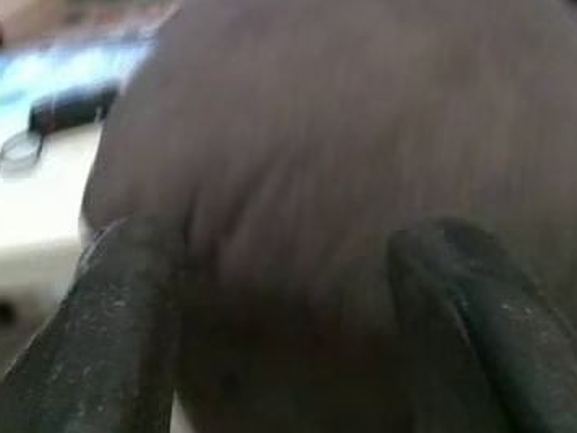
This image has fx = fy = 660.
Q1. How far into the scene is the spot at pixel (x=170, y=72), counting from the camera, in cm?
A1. approx. 27.3 cm

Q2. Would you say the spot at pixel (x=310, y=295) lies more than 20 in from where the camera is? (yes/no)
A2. no

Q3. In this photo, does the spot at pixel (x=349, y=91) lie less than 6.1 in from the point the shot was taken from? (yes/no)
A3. no

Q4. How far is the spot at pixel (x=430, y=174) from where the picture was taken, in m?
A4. approx. 0.223 m

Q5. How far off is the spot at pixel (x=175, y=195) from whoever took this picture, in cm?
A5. approx. 23.6 cm

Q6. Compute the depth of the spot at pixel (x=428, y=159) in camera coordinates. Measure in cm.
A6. approx. 22.5 cm

